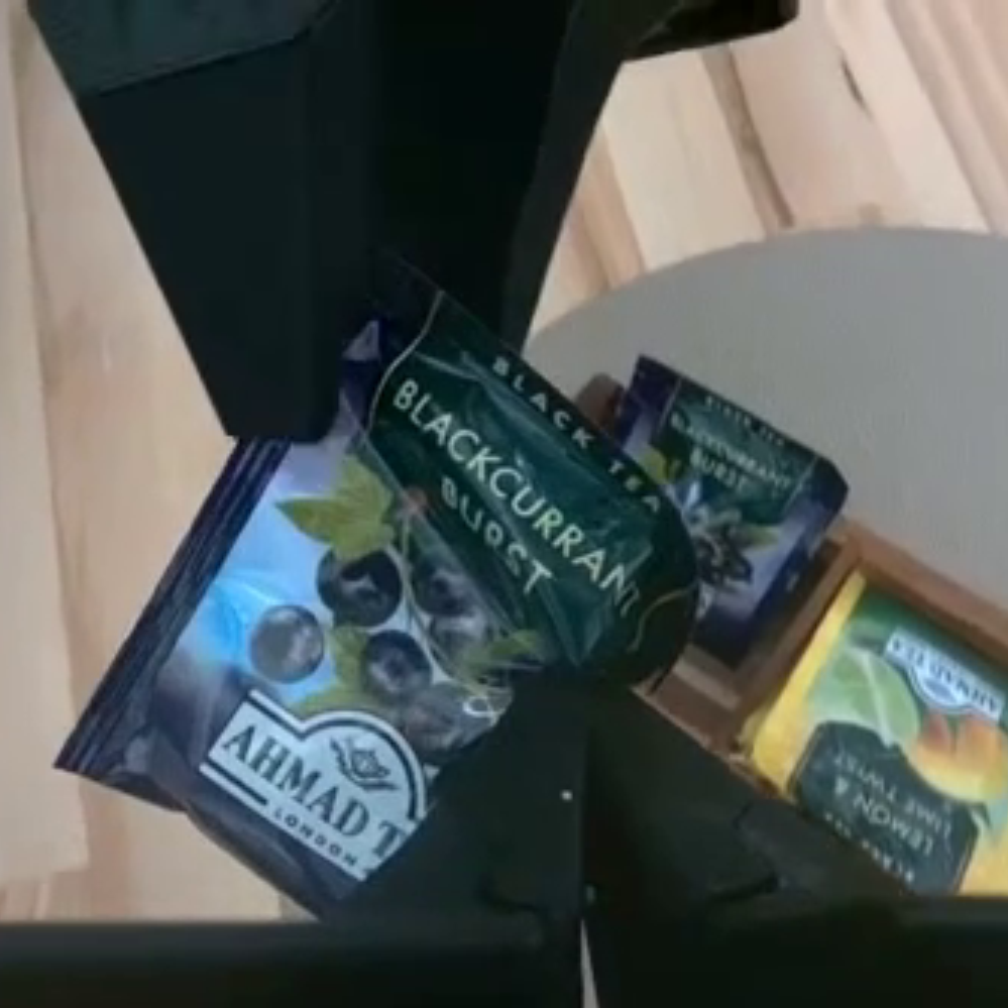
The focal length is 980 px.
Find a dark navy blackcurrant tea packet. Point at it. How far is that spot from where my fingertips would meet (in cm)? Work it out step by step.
Where the fingertips would meet: pixel (574, 718), depth: about 10.9 cm
Dark navy blackcurrant tea packet: pixel (443, 549), depth: about 11.3 cm
Ahead = object depth - fingertip depth = 11.3 - 10.9 = 0.4 cm
Right of the fingertips: about -1.5 cm
Down from the fingertips: about -1.9 cm
Total distance = sqrt(ahead^2 + right^2 + down^2) = sqrt(0.4^2 + (-1.5)^2 + (-1.9)^2) = 2.5 cm
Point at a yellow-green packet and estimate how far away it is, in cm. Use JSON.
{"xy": [906, 737], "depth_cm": 23.7}
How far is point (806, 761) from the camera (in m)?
0.229
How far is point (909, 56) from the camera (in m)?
0.352
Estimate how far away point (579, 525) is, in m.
0.112
